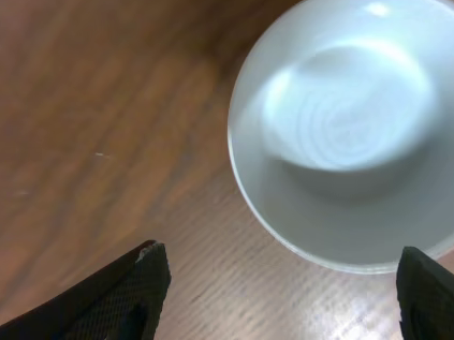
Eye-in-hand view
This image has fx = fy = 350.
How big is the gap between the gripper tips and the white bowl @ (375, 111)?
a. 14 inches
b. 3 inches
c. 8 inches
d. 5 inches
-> d
